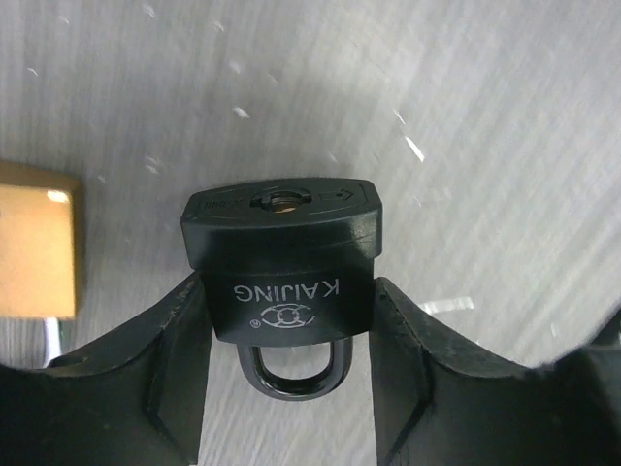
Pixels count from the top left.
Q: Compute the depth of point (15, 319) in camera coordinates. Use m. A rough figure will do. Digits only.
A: 0.16
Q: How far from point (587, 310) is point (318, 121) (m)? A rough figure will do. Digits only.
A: 0.14
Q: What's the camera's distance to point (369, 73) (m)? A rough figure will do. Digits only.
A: 0.13
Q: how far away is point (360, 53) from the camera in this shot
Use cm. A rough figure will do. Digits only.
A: 12
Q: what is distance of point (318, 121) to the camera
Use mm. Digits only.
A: 132
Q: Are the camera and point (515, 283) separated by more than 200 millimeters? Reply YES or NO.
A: NO
